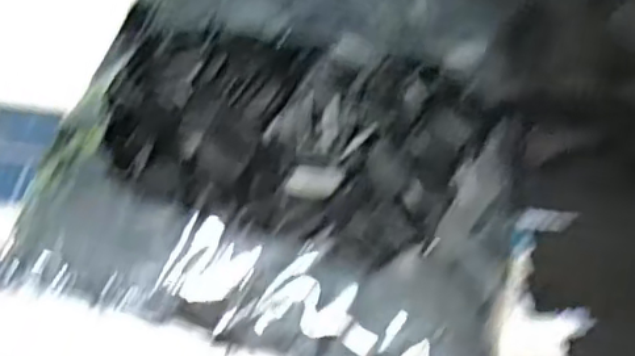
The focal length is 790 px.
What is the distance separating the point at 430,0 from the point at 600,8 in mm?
97

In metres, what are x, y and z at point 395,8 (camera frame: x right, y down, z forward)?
(0.046, -0.101, 0.464)

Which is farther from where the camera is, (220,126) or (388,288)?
(220,126)

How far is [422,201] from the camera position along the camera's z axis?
415 mm

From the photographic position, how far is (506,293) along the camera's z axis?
0.438 metres

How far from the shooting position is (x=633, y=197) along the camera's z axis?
429 mm

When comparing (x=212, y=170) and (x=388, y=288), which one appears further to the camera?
(x=212, y=170)

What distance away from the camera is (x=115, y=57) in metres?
0.484

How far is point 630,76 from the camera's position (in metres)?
0.422

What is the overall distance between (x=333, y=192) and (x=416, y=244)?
0.171 feet

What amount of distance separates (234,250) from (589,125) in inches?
7.99

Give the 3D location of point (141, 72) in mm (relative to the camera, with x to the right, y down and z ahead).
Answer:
(-109, -65, 480)

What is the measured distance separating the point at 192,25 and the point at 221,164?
0.304 ft

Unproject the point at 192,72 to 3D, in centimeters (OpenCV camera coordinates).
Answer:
(-7.6, -6.4, 47.4)

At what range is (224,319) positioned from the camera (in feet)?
1.312

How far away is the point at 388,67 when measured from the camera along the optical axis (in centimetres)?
44.3

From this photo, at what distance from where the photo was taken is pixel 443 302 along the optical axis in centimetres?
39.8

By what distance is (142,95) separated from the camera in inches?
18.91

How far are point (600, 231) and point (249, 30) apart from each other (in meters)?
0.235
